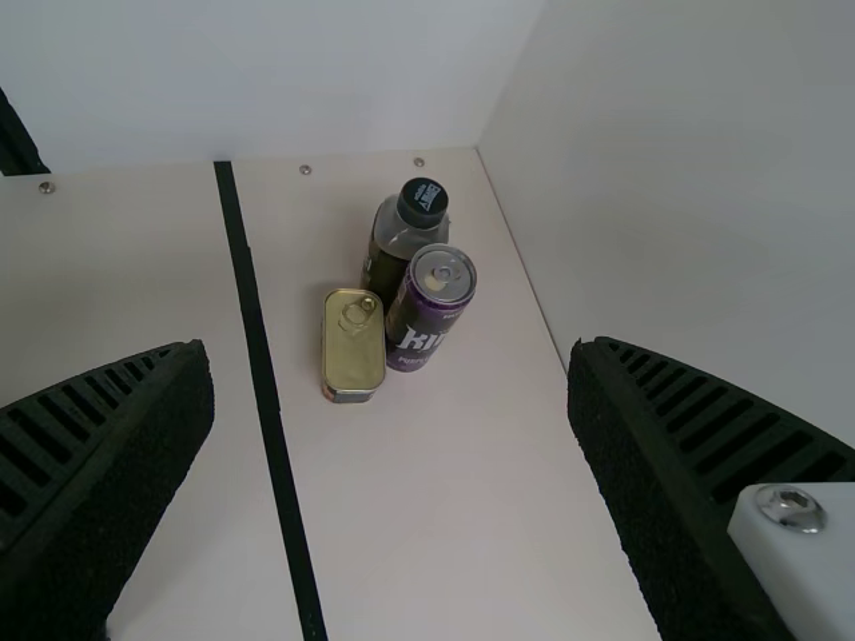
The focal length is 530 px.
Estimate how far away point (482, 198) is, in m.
0.656
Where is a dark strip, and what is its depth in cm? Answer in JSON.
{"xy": [242, 257], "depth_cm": 53.9}
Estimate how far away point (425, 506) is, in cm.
47.9
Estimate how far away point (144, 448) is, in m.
0.082
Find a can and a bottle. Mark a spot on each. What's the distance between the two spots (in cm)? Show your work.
Can: pixel (437, 287), depth ≈ 40.5 cm
Bottle: pixel (410, 221), depth ≈ 42.4 cm
Difference across the image ≈ 5.9 cm
Depth difference = 42.4 − 40.5 = 1.9 cm
Total distance = √(difference across the image² + depth difference²) = √(5.9² + 1.9²) = 6.2 cm
